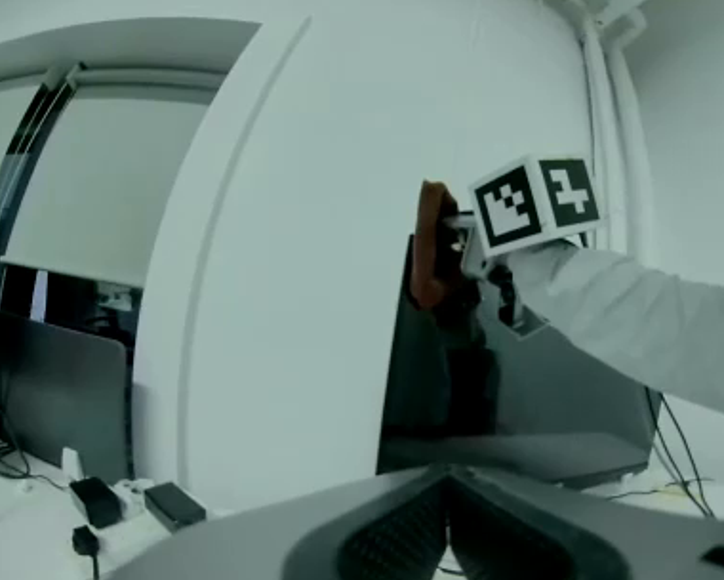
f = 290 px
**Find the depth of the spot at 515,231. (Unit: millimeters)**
192 millimeters

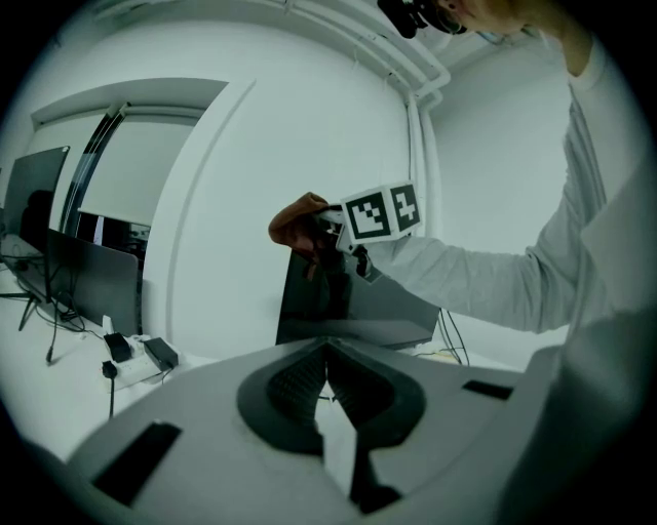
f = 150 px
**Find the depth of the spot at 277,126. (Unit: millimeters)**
497 millimeters

